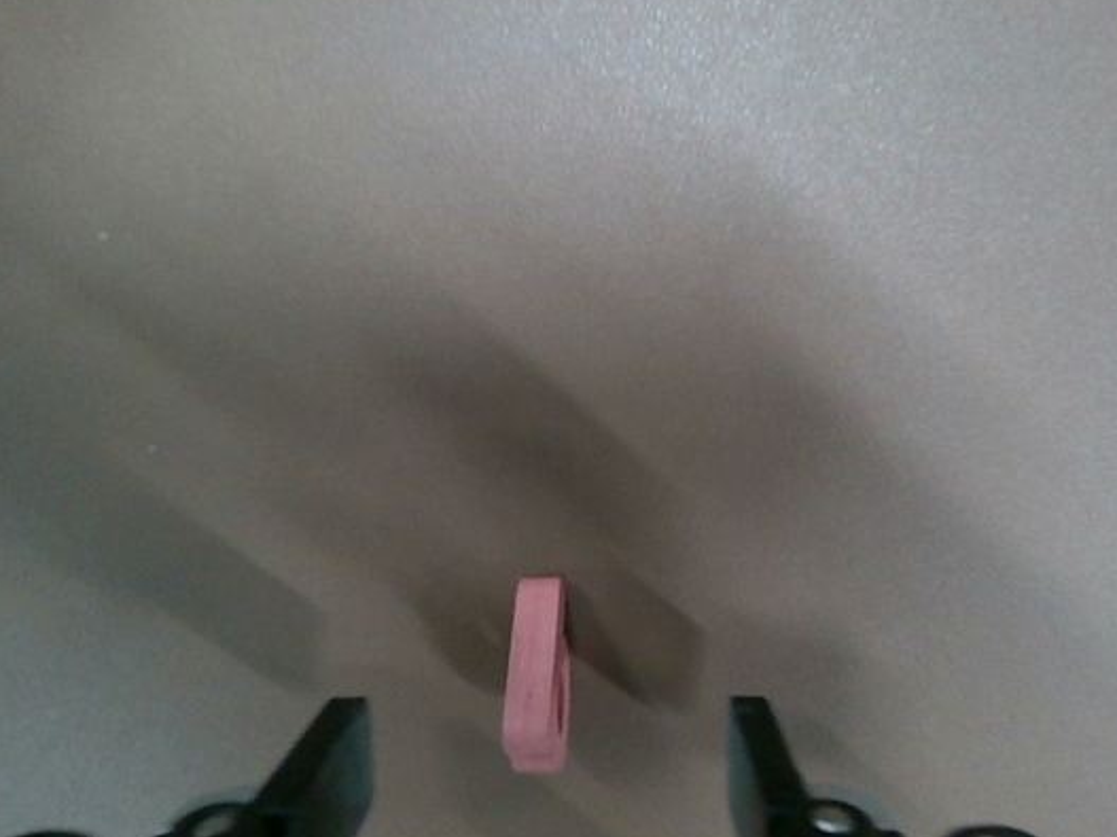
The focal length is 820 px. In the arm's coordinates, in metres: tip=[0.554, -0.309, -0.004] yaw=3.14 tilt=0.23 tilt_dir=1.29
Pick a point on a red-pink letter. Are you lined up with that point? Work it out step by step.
Red-pink letter: pixel (539, 677)
Going straight down, the gripper lands at: (548, 730)
Error right in the picture: about 0.001 m
Error up in the picture: about 0.023 m
Picture right, in the arm's axes = (cos(yaw), sin(yaw)) = (cos(3.14), sin(3.14)) = (-1.000, 0.002)
Picture up, in the arm's axes = (-sin(yaw), cos(yaw)) = (-0.002, -1.000)
Move = error right * picture right + error up * picture up = 0.001 * (-1.000, 0.002) + 0.023 * (-0.002, -1.000) = (-0.001, -0.023) m
Target = tip + move = (0.554, -0.309) + (-0.001, -0.023) = (0.553, -0.332) m
Distance to move = sqrt((-0.001)^2 + (-0.023)^2) = 0.023 m
Lined up (within 0.02 m)? 0.023 >= 0.02, so no
